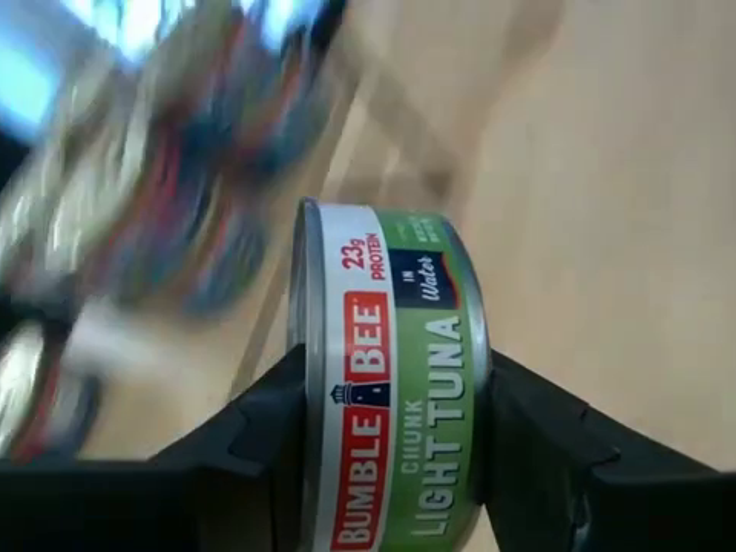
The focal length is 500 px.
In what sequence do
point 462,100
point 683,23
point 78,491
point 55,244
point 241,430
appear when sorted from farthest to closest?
point 462,100, point 683,23, point 55,244, point 241,430, point 78,491

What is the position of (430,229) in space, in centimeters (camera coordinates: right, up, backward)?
(1.2, 0.9, -10.2)

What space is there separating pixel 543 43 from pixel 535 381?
0.431 meters

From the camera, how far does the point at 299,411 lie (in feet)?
0.247

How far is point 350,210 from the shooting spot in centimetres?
10.3

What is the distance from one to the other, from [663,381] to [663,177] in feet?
0.438

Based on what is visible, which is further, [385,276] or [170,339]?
[170,339]

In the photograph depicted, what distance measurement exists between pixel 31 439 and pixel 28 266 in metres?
0.100

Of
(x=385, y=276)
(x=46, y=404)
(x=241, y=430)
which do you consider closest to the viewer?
(x=241, y=430)

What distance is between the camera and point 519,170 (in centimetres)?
38.9

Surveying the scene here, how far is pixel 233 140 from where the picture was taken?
25.9 centimetres

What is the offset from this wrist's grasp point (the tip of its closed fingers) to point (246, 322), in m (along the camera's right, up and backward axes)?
(-0.068, -0.005, -0.150)

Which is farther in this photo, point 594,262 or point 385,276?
point 594,262

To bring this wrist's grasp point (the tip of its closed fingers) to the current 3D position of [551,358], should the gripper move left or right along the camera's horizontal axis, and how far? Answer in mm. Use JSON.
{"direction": "right", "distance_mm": 109}

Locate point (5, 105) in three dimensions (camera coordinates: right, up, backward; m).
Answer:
(-1.638, 0.773, -2.120)

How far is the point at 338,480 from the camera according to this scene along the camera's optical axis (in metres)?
0.082

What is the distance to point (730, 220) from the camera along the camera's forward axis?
0.966 ft

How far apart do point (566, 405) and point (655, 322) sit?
0.250 metres

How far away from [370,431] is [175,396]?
0.709 feet

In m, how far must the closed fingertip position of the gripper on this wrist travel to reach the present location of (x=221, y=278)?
0.162

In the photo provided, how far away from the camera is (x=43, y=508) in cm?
3.3

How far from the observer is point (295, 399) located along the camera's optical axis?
76mm

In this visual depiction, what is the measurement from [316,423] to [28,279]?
0.850 feet

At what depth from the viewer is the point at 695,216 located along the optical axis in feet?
1.004

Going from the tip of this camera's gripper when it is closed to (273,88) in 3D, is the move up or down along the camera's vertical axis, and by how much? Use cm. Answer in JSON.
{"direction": "up", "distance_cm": 11.9}

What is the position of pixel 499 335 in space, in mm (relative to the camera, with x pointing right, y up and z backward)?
(86, -39, -336)

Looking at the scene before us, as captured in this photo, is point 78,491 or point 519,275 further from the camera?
point 519,275
